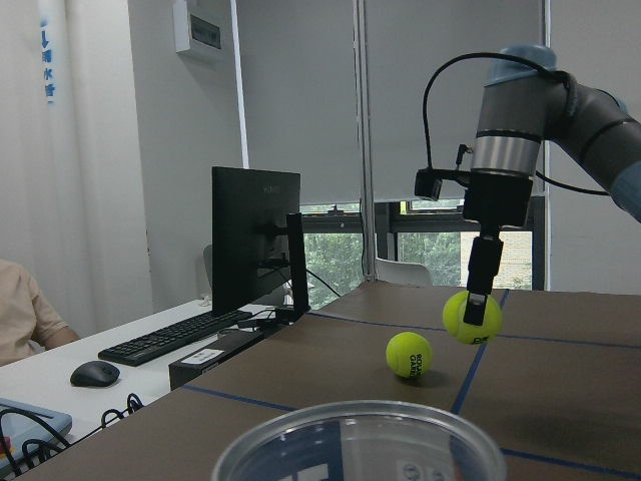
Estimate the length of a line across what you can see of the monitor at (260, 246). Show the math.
Physical span ≈ 30.8 cm
Opposite edges: (260, 170), (260, 296)
Span in pixels = 296 - 170 = 126 px
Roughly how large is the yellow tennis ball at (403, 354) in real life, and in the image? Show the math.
Physical span ≈ 6.8 cm
Opposite edges: (386, 354), (432, 354)
Span in pixels = 432 - 386 = 46 px
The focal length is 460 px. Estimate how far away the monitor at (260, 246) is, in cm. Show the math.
Distance = focal length * physical span / span in pixels = 460 * 30.8 / 126 = 112.4 cm
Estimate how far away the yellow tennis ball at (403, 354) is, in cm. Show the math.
Distance = focal length * physical span / span in pixels = 460 * 6.8 / 46 = 68.0 cm
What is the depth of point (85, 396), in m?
0.93
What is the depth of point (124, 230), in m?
2.27
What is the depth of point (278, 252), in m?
1.25
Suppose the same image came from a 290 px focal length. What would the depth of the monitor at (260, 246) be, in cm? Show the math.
Distance = focal length * physical span / span in pixels = 290 * 30.8 / 126 = 70.9 cm
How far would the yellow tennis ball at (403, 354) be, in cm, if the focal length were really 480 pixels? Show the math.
Distance = focal length * physical span / span in pixels = 480 * 6.8 / 46 = 71.0 cm
